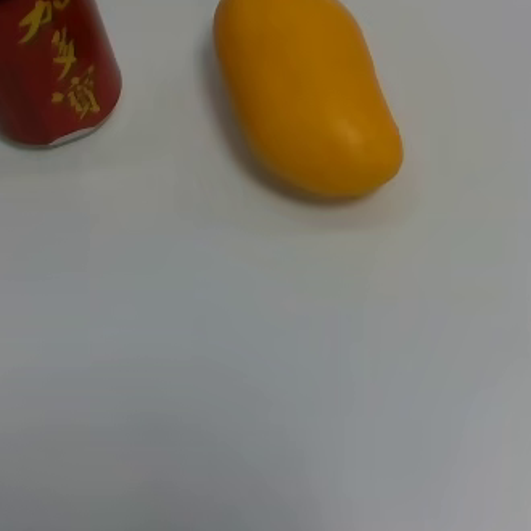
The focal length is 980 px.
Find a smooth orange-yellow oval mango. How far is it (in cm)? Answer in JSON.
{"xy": [303, 86], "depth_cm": 40.0}
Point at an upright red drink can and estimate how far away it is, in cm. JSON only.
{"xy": [15, 10], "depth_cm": 38.2}
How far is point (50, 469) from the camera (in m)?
0.354
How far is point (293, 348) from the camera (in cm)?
38.0
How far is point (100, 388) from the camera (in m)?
0.372
